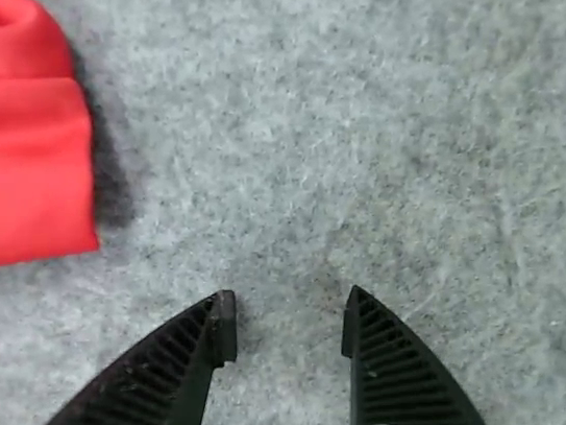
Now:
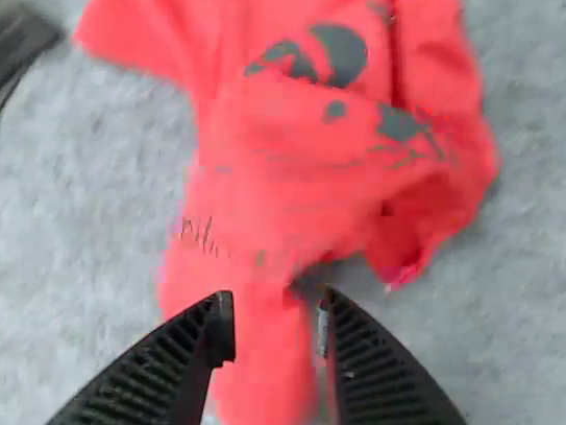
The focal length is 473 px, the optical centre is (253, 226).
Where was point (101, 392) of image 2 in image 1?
on the gripper
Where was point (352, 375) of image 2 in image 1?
on the gripper
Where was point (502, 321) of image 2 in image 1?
out of view
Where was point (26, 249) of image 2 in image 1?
out of view
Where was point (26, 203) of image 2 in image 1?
out of view
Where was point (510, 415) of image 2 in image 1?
out of view
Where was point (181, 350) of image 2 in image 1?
on the gripper
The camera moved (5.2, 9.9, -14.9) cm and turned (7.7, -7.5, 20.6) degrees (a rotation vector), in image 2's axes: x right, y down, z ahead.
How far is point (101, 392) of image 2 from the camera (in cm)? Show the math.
Match in image 1: it moves with the camera, so can't triangulate
Depth ≈ 9.1 cm
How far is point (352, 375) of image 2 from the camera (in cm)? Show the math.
Match in image 1: it moves with the camera, so can't triangulate
Depth ≈ 9.5 cm
